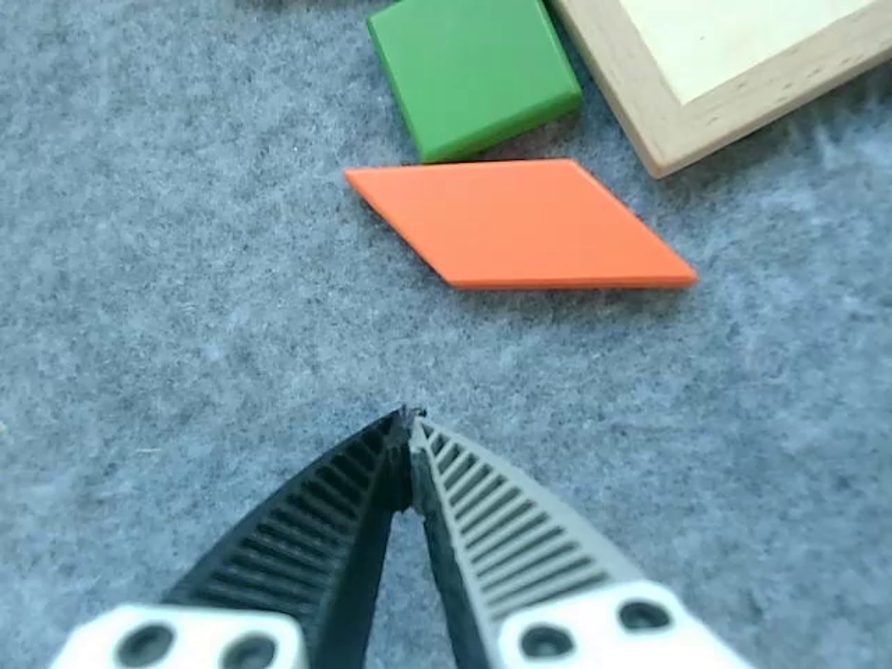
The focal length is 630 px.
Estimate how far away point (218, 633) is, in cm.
7.2
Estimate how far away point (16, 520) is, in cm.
15.3
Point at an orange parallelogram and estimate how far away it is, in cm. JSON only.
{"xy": [523, 222], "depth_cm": 12.5}
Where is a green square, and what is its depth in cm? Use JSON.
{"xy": [474, 70], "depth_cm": 12.8}
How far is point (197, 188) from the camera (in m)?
0.150
